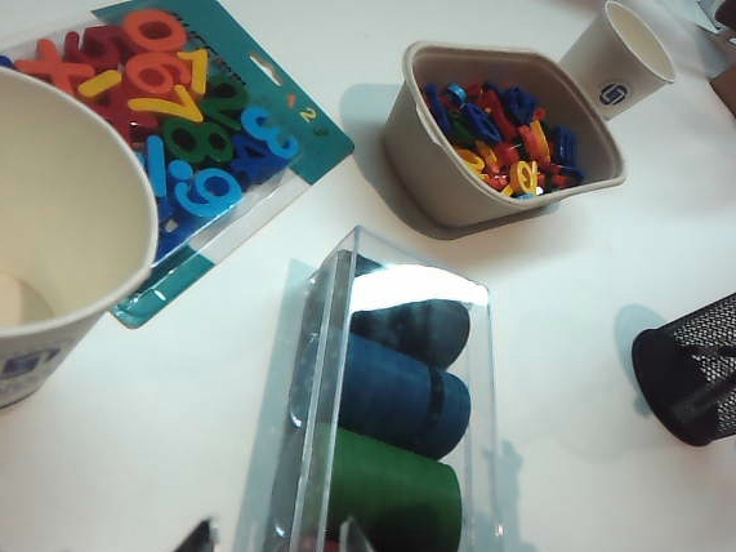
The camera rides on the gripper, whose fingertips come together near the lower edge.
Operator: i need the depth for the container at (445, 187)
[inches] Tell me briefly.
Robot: Somewhere near 12 inches.
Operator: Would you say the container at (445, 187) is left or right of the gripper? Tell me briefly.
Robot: Right.
